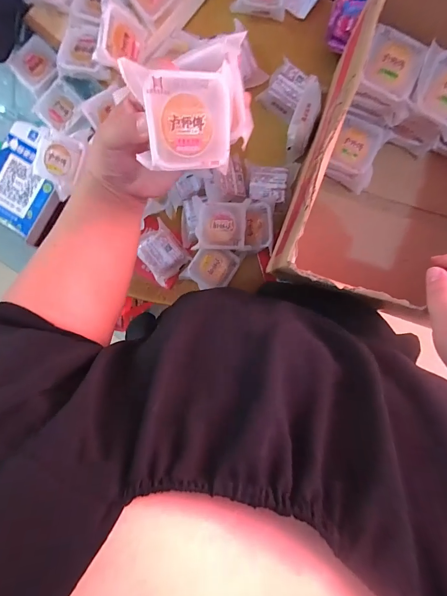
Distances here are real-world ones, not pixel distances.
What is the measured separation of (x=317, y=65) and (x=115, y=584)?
620mm

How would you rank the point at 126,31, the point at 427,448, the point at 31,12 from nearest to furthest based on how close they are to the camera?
the point at 427,448 → the point at 126,31 → the point at 31,12

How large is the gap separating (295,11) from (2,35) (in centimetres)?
46.9

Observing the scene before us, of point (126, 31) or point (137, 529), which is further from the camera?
point (126, 31)

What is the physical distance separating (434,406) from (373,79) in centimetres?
37.8

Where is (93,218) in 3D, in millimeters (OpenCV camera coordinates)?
(-137, -85, 323)

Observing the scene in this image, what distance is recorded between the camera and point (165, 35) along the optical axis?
0.471 m

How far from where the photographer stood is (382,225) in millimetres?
478

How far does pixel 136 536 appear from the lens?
118 mm

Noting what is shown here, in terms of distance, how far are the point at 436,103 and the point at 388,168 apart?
0.138 metres

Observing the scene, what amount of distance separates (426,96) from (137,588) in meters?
0.511

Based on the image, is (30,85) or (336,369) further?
(30,85)

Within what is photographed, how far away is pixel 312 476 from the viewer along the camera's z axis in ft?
0.494

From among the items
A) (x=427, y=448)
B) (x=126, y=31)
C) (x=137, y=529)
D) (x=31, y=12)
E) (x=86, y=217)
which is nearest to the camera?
(x=137, y=529)

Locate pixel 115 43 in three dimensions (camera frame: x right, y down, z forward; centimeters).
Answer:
(-15.0, -35.3, 42.2)

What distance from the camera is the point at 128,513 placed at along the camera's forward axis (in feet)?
0.400

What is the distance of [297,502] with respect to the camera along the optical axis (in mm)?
138

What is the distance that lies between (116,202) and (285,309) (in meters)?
0.216

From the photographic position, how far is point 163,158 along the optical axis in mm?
249

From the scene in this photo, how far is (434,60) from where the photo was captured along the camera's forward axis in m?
0.355

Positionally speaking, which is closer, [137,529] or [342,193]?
[137,529]

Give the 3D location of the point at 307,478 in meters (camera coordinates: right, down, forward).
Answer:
(0.041, 0.089, 0.149)

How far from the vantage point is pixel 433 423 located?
192 mm
